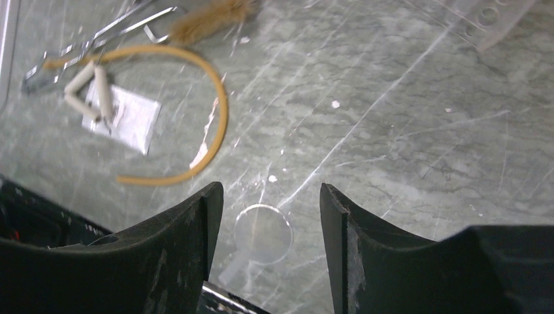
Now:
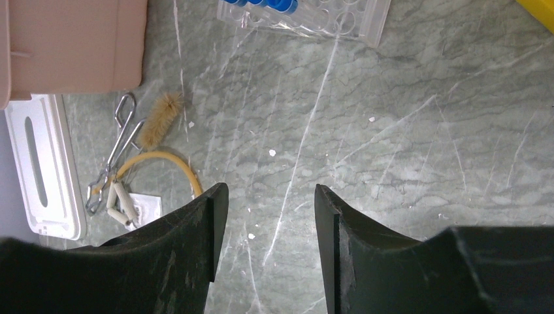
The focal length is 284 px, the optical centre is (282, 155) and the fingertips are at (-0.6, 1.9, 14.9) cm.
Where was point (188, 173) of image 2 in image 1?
[218, 89]
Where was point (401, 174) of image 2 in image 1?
[453, 164]
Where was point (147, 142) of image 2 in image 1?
[180, 35]
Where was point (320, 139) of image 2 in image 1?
[392, 110]
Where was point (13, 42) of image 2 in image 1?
out of view
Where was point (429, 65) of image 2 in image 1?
[514, 85]
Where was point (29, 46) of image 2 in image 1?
out of view
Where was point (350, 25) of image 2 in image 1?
[468, 22]
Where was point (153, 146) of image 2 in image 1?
[184, 43]
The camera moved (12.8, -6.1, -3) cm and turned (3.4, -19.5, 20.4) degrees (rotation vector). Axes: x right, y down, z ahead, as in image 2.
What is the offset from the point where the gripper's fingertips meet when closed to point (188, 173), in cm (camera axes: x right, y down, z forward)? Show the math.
Match in image 1: (218, 89)
Lens distortion: small
With the camera's turn undone = (218, 89) rotated by (-3.4, 19.5, -20.4) degrees = (299, 117)
Disparity in x = 299 − 188 = 111 px
Pixels from centre = 299 − 282 = 17 px
Depth = (focal length × move right − pixels from centre × move ahead) ÷ disparity = (284 × 12.8 − 17 × (-3)) ÷ 111 = (3635.2 − (-51)) ÷ 111 = 3686.2 ÷ 111 = 33.2 cm
Right of the camera = (x − centre x) × depth ÷ focal length = (188 − 282) × 33.2 ÷ 284 = -11.0 cm
Down from the camera = (y − centre y) × depth ÷ focal length = (173 − 155) × 33.2 ÷ 284 = 2.1 cm
Offset = (right, down, depth) − fingertips = (-11.0, 2.1, 33.2) − (-0.6, 1.9, 14.9) = (-10.4, 0.2, 18.3) cm
Would closing now pinch that exact spot? no
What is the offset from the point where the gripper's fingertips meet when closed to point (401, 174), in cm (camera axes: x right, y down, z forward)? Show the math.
Match in image 1: (453, 164)
Lens distortion: small
With the camera's turn undone = (453, 164) rotated by (-3.4, 19.5, -20.4) degrees = (616, 85)
Disparity in x = 616 − 401 = 215 px
Pixels from centre = 616 − 282 = 334 px
Depth = (focal length × move right − pixels from centre × move ahead) ÷ disparity = (284 × 12.8 − 334 × (-3)) ÷ 215 = (3635.2 − (-1002)) ÷ 215 = 4637.2 ÷ 215 = 21.6 cm
Right of the camera = (x − centre x) × depth ÷ focal length = (401 − 282) × 21.6 ÷ 284 = 9.1 cm
Down from the camera = (y − centre y) × depth ÷ focal length = (174 − 155) × 21.6 ÷ 284 = 1.4 cm
Offset = (right, down, depth) − fingertips = (9.1, 1.4, 21.6) − (-0.6, 1.9, 14.9) = (9.7, -0.5, 6.7) cm
Would closing now pinch that exact spot? no
